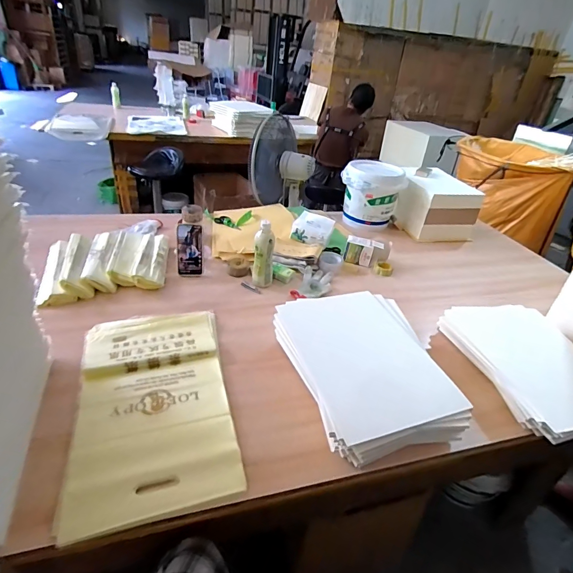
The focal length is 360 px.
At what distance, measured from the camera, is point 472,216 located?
4.948ft

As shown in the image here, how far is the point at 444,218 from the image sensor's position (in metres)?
1.466

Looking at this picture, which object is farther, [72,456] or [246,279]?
[246,279]

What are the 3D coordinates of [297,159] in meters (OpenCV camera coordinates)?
(0.049, -0.559, 1.539)

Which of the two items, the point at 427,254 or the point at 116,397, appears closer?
the point at 116,397

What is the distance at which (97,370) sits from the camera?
0.789 m

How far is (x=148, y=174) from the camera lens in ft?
7.585

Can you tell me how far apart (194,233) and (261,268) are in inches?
9.41

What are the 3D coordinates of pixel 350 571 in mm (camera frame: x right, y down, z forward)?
(192, 848, 1117)

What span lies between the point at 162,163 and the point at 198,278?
1540mm

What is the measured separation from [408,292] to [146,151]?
2108 millimetres

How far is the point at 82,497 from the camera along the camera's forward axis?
23.43 inches

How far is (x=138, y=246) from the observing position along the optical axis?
1.174 meters

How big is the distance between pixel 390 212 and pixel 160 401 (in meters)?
1.195

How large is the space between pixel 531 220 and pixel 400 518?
6.126 ft

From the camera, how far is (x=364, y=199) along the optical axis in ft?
4.726

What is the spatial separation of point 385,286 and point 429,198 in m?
0.471

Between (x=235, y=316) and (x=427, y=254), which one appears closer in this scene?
(x=235, y=316)

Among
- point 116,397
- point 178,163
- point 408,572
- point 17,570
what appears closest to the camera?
point 17,570

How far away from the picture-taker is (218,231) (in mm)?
1391

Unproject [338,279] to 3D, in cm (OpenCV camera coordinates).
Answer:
(17.5, -2.5, 119.9)

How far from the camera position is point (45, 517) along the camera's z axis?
0.576 m

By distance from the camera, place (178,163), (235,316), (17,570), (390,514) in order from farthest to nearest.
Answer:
(178,163) → (390,514) → (235,316) → (17,570)
